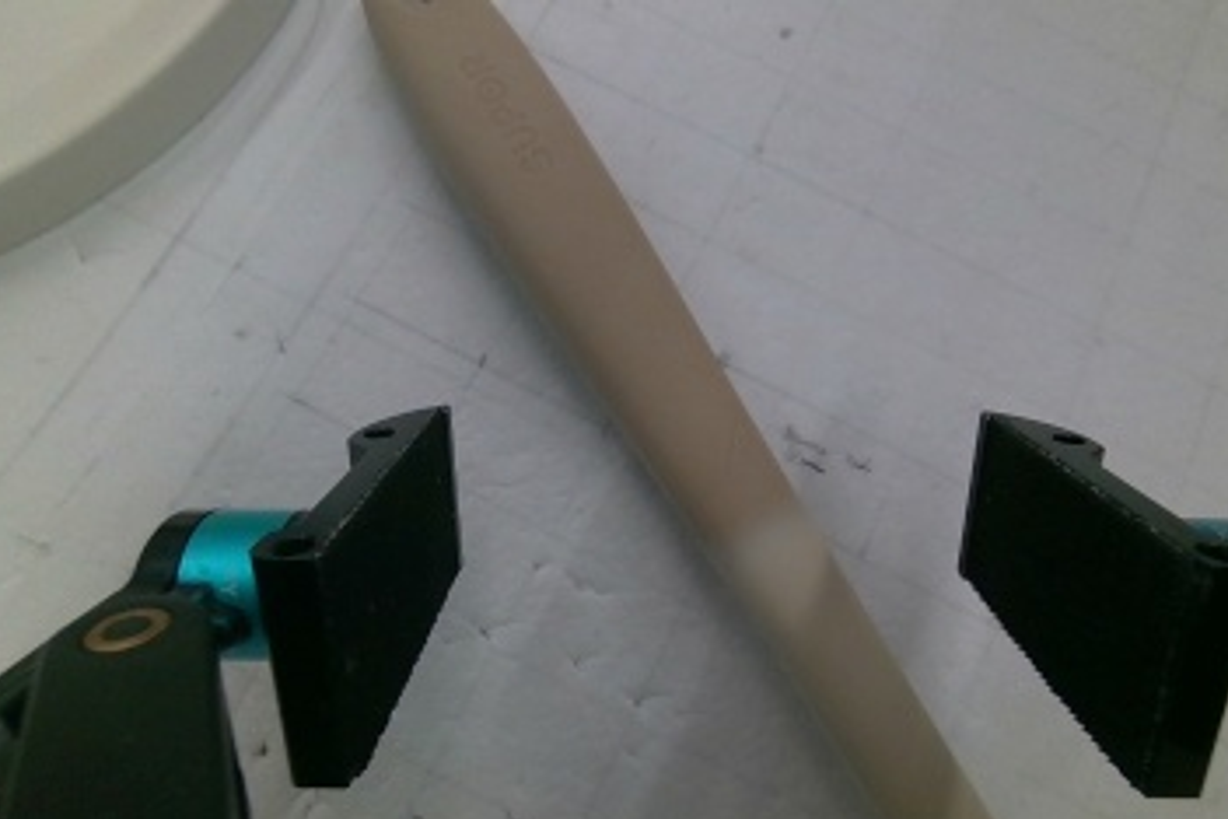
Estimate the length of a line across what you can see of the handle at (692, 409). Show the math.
Actual span ≈ 1.7 cm
Edges: (636, 446), (730, 385)
Span in the image = sqrt((730 - 636)^2 + (446 - 385)^2) = 112 px
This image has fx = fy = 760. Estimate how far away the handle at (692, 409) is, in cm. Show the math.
Distance from the camera = focal length * actual span / span in the image = 760 * 1.7 / 112 = 11.5 cm
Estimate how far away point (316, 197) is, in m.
0.132
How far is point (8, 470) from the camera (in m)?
0.118
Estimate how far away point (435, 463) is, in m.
0.094
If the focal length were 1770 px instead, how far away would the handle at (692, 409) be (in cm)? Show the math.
Distance from the camera = focal length * actual span / span in the image = 1770 * 1.7 / 112 = 26.9 cm
